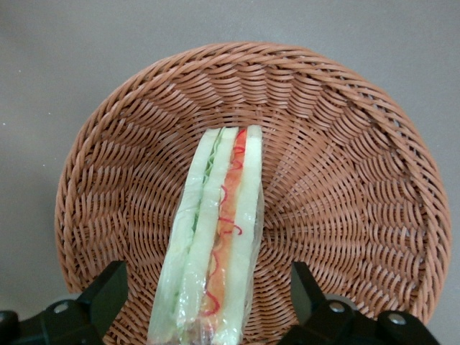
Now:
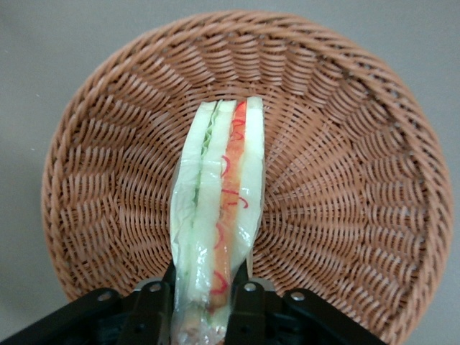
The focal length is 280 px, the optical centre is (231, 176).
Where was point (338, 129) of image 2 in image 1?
[341, 150]
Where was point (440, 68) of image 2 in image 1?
[439, 93]
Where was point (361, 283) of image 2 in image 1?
[363, 299]
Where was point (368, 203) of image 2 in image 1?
[369, 221]
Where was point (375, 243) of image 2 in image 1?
[376, 260]
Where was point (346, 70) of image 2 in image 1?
[350, 99]
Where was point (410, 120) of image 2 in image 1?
[410, 148]
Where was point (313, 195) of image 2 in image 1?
[317, 214]
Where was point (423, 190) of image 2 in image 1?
[423, 214]
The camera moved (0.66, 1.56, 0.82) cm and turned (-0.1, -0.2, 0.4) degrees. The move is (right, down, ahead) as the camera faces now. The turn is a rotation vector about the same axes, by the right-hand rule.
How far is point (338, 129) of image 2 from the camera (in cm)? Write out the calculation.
In image 1: (341, 150)
Lens distortion: small
Corrected for the turn = (341, 150) rotated by (0.1, 0.2, -0.4) degrees = (342, 149)
Disparity in y = 149 - 129 = 20 px
Pixels from centre = 149 - 176 = -27 px
Depth = (focal length * move down - pixels from centre * move ahead) / disparity = (280 * 1.56 - (-27) * 0.82) / 20 = (436.8 - (-22.14)) / 20 = 458.94 / 20 = 22.9 cm
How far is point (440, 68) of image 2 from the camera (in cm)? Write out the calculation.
In image 1: (439, 93)
Lens distortion: small
Corrected for the turn = (439, 93) rotated by (0.1, 0.2, -0.4) degrees = (440, 91)
Disparity in y = 91 - 68 = 23 px
Pixels from centre = 91 - 176 = -85 px
Depth = (focal length * move down - pixels from centre * move ahead) / disparity = (280 * 1.56 - (-85) * 0.82) / 23 = (436.8 - (-69.7)) / 23 = 506.5 / 23 = 22.0 cm
